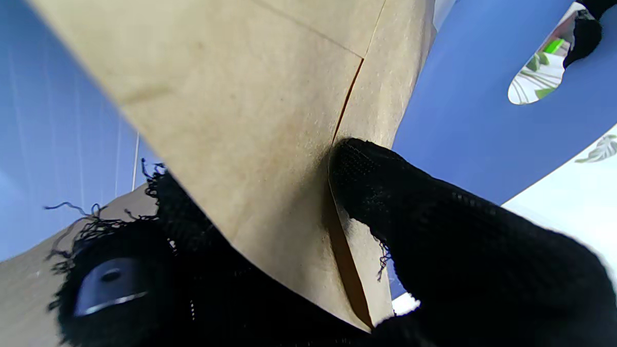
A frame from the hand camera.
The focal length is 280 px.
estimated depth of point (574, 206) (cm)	48.6
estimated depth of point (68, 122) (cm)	12.6
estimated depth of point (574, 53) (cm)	13.5
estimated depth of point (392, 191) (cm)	8.2
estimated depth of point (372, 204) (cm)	8.6
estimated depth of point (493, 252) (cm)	5.9
